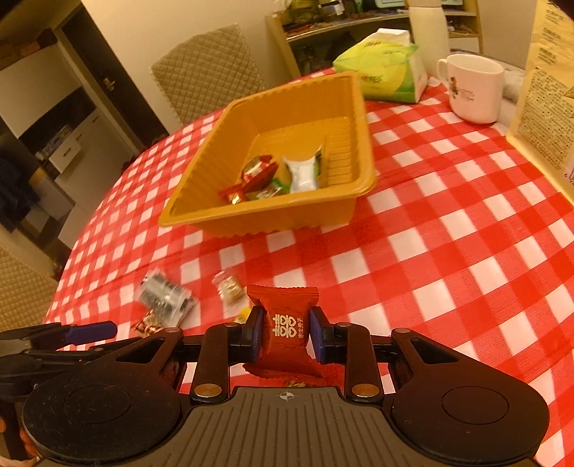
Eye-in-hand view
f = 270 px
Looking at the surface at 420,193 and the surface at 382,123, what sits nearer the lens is the surface at 420,193.
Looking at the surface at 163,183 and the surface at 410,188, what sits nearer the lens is the surface at 410,188.
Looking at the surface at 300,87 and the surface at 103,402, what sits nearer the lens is the surface at 103,402.
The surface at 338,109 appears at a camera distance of 37 cm.
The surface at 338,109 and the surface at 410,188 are 20 cm apart.
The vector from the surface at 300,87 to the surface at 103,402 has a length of 43 cm.
